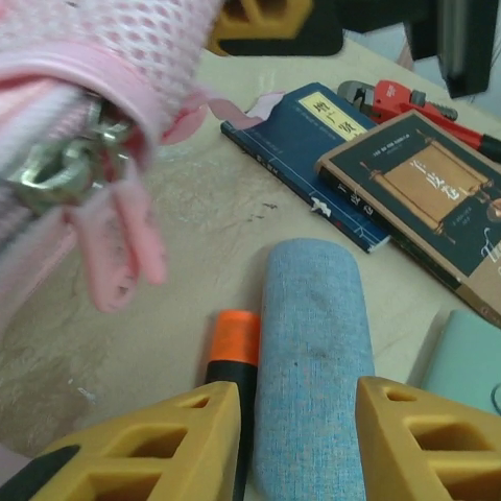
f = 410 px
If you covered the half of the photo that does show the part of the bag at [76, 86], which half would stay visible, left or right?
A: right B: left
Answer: A: right
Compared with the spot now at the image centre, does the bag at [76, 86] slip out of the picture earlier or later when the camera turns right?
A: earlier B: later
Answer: A: earlier
